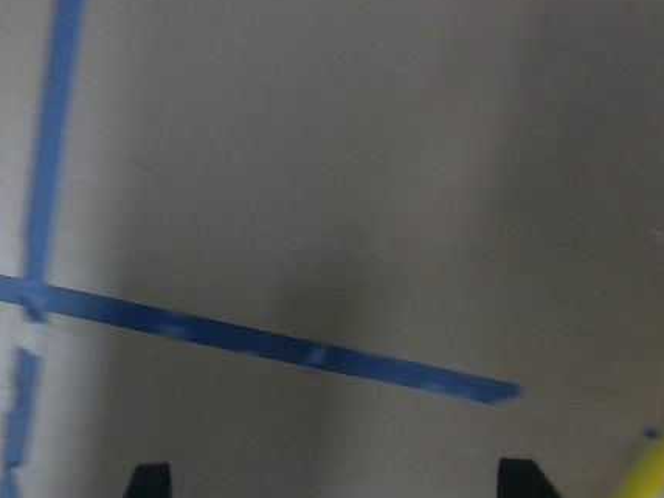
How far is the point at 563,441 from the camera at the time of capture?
0.939 feet

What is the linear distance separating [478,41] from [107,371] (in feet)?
0.602

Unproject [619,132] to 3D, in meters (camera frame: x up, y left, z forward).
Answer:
(0.043, -0.105, 0.270)

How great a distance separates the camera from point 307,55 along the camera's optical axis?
0.842 ft

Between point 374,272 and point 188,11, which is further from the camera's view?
point 374,272

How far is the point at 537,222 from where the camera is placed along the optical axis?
0.895 ft

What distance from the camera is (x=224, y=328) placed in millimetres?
269

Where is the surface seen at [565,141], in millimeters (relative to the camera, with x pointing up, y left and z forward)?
(39, -85, 269)

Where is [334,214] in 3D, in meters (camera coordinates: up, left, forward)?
(0.013, -0.001, 0.266)

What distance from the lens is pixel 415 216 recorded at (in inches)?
10.59

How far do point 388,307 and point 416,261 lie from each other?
0.020 meters

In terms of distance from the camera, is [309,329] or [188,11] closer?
[188,11]

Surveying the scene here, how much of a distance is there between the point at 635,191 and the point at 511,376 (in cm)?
8.3

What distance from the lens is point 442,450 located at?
28.4cm

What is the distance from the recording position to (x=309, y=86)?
0.258m

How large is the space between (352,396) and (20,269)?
13.4cm

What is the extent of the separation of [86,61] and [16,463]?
0.155 meters

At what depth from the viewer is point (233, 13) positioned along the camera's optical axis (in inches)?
9.92

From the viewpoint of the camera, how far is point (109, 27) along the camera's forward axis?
0.249 meters

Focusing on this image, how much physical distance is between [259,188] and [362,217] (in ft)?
0.129
